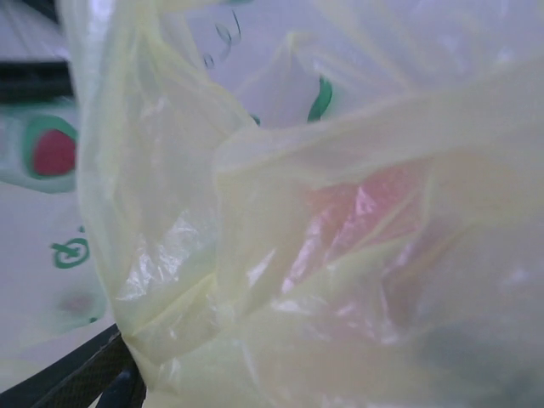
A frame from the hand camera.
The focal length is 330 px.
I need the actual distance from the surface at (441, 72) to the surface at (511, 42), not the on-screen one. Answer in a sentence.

Measured point to point, the surface at (441, 72) and the surface at (511, 42) are 2.7 inches apart.

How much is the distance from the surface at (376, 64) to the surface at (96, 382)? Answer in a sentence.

Measured in 3D, the distance from the surface at (376, 64) to the surface at (96, 382) is 14.1 inches.

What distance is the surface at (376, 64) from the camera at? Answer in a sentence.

The scene depth at the surface at (376, 64) is 13.4 inches.

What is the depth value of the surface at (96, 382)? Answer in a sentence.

The estimated depth of the surface at (96, 382) from the camera is 2.6 inches.

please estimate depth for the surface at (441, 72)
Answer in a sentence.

The photo places the surface at (441, 72) at a depth of 12.9 inches.

